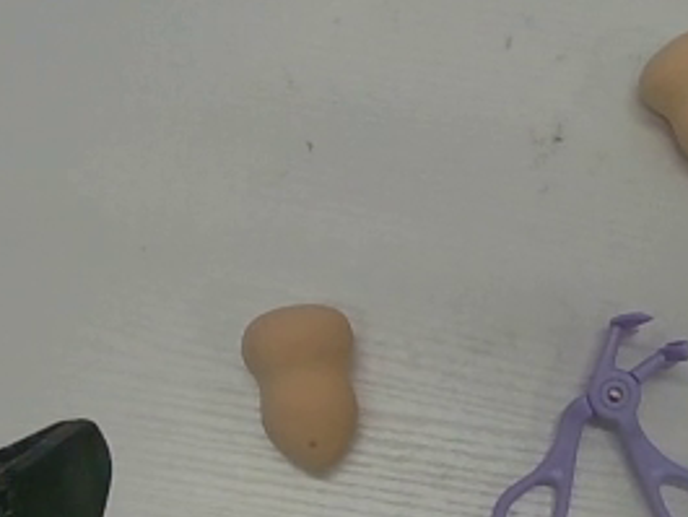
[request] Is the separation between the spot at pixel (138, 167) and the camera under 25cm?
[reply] no
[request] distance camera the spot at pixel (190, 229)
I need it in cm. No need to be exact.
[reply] The depth is 39cm.
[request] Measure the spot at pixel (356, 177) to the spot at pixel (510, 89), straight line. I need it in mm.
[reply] ~70mm
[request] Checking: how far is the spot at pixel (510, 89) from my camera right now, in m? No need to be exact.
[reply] Somewhere near 0.40m.
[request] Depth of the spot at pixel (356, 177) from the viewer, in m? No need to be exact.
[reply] 0.39m.
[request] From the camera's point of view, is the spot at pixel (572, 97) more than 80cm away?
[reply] no
